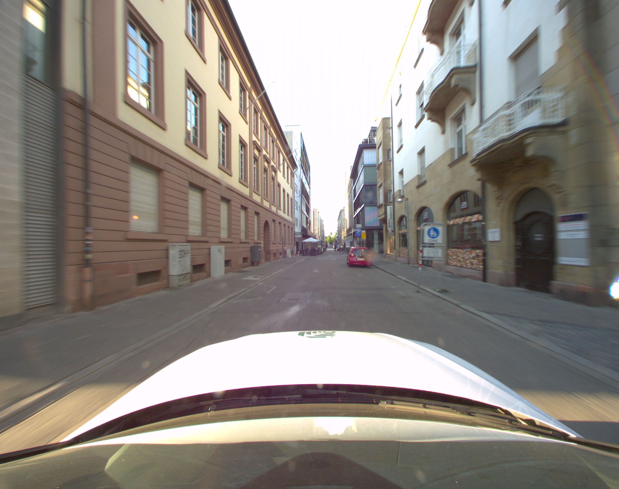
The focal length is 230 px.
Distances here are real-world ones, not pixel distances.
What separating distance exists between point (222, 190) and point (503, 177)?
11.9m

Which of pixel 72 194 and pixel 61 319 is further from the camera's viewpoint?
pixel 72 194

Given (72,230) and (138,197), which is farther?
(138,197)

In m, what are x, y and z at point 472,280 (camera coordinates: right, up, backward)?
(6.11, -1.44, -8.95)

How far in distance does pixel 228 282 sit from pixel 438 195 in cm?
1116

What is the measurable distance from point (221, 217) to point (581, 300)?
533 inches

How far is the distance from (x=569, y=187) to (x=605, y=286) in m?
2.31

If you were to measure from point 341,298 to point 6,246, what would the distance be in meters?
7.03

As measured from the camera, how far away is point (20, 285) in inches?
167

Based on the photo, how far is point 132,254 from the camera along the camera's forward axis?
6.60 metres

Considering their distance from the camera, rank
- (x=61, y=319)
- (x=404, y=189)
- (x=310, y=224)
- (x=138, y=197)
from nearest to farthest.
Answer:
(x=61, y=319) → (x=138, y=197) → (x=404, y=189) → (x=310, y=224)

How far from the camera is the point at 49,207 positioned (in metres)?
4.88

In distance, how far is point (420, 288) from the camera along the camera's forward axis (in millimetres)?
8370

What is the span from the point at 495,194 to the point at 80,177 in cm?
1170

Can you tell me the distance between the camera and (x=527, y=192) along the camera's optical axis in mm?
6983

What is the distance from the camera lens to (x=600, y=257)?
5.11 meters

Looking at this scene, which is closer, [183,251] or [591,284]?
[591,284]

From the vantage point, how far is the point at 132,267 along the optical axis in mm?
6542

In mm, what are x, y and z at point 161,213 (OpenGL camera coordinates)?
(-5184, 985, -7868)

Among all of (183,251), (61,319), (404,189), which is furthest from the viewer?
(404,189)

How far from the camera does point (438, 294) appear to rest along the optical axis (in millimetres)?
7167

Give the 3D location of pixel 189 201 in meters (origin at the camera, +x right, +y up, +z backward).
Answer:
(-5.08, 1.69, -9.42)

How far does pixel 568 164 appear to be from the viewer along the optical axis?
18.1ft
